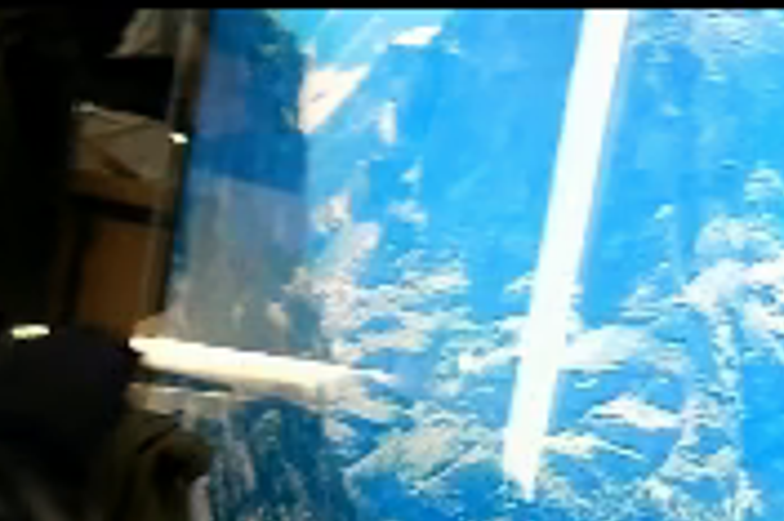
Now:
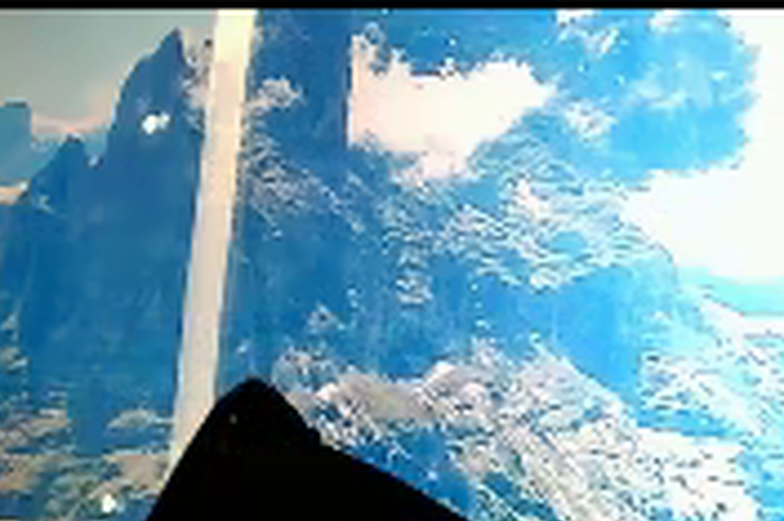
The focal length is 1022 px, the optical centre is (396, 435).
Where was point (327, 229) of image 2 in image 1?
[783, 73]
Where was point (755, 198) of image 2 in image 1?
out of view
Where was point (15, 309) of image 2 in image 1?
[417, 160]
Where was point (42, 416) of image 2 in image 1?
[437, 274]
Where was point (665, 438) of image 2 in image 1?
out of view
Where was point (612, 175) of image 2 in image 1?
out of view
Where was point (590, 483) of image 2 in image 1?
out of view
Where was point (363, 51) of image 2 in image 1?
out of view
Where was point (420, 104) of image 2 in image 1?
out of view
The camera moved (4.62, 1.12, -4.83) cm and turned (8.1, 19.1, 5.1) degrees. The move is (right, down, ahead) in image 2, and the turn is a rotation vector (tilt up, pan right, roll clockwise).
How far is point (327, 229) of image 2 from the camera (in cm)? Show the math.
Match in image 1: (783, 73)
Lens distortion: small
Corrected for the turn = (783, 73) rotated by (-8.1, -19.1, -5.1) degrees = (394, 231)
Shift in x = 394 − 327 = 67 px
Pixels from centre = 394 − 396 = -2 px
Depth = (focal length × move right − pixels from centre × move ahead) ÷ shift = (1022 × 4.62 − (-2) × (-4.83)) ÷ 67 = (4721.64 − 9.66) ÷ 67 = 4711.98 ÷ 67 = 70.3 cm
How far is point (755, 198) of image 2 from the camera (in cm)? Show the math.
Match in image 1: out of view, so can't triangulate
Estimated depth ≈ 54.7 cm
